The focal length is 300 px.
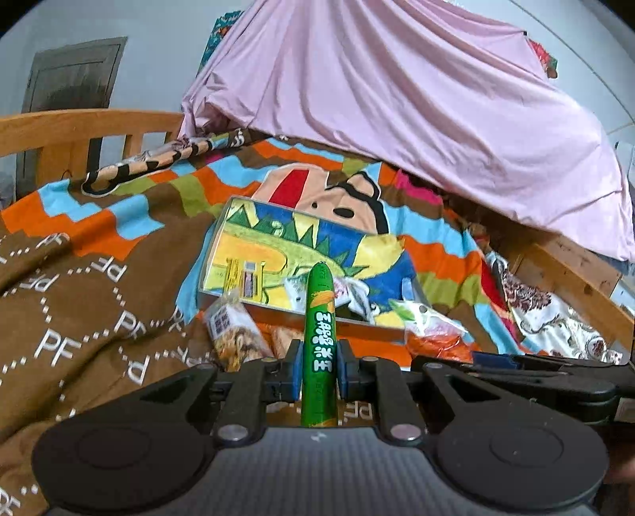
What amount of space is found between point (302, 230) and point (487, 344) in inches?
15.53

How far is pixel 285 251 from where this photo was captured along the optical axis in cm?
49.0

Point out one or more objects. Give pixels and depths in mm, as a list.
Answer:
- green sausage stick (320, 337): 144 mm
- blanket (79, 318): 173 mm

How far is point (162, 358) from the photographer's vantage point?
216 millimetres

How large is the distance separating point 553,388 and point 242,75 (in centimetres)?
96.1

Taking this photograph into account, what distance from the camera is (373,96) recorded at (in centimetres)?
74.0

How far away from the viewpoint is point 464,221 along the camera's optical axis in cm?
74.1

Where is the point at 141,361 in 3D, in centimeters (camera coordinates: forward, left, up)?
(19.9, 14.3, -7.0)

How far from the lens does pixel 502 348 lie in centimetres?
43.1

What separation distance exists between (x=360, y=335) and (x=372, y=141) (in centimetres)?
58.2

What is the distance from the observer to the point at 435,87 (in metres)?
0.673

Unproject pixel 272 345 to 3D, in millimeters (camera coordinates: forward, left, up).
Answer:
(301, 49, -74)

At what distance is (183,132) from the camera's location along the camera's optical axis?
0.706 m

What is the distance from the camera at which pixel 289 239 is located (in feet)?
1.711

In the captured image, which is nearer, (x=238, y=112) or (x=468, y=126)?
(x=468, y=126)

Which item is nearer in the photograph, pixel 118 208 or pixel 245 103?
pixel 118 208

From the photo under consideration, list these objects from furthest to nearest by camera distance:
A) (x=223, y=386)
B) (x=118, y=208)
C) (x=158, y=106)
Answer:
(x=158, y=106) > (x=118, y=208) > (x=223, y=386)

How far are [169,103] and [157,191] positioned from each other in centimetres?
94.4
